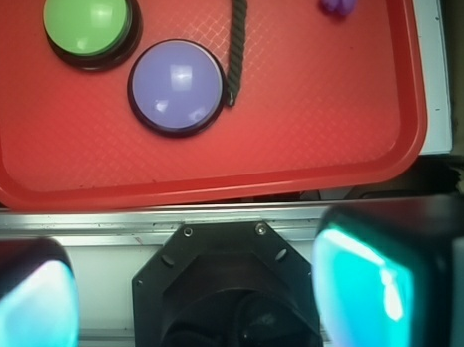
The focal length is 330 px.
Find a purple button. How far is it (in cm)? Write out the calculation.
Location: (177, 86)
Opposite edges: (130, 80), (223, 94)
Apparent span = sqrt((223 - 130)**2 + (94 - 80)**2) = 94 px
Actual span ~ 7.9 cm
Distance = focal length * actual span / apparent span = 330 * 7.9 / 94 = 27.7 cm
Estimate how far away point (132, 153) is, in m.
0.30
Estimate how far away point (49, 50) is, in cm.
30.2
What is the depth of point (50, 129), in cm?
30.0
